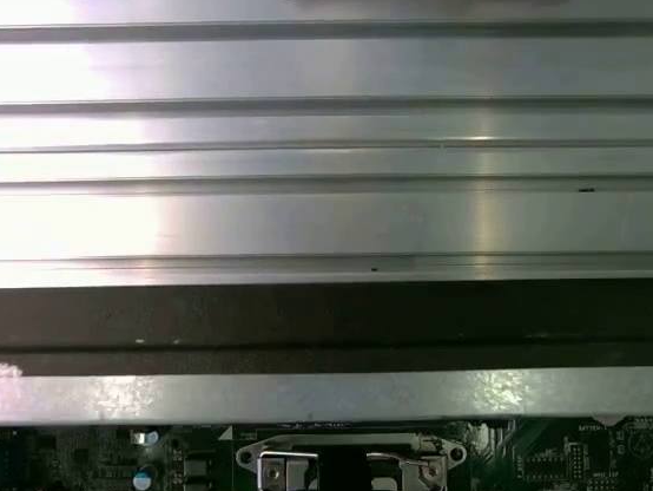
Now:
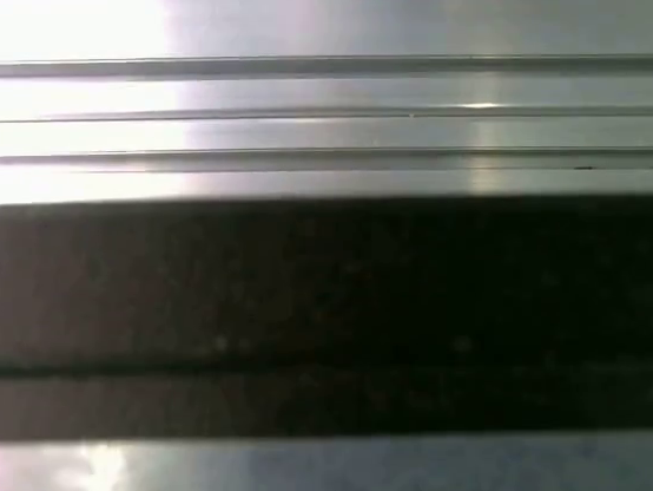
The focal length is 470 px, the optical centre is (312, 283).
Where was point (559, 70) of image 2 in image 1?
[566, 109]
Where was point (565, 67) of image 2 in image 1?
[571, 107]
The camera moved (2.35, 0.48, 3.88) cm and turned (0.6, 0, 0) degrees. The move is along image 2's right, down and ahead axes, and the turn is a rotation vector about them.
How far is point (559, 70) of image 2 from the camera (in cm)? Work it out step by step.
In image 1: (566, 109)
Lens distortion: small
Without the rotation = (566, 109) rotated by (-0.6, 0, 0) degrees = (565, 115)
Disparity in y = 115 - 70 = 45 px
Pixels from centre = 115 - 283 = -168 px
Depth = (focal length · move down - pixels from centre · move ahead) / disparity = (470 · 0.48 - (-168) · 3.88) / 45 = (225.6 - (-651.84)) / 45 = 877.44 / 45 = 19.5 cm
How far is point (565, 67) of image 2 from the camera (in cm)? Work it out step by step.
In image 1: (571, 107)
Lens distortion: small
Without the rotation = (571, 107) rotated by (-0.6, 0, 0) degrees = (570, 113)
Disparity in y = 113 - 67 = 46 px
Pixels from centre = 113 - 283 = -170 px
Depth = (focal length · move down - pixels from centre · move ahead) / disparity = (470 · 0.48 - (-170) · 3.88) / 46 = (225.6 - (-659.6)) / 46 = 885.2 / 46 = 19.2 cm
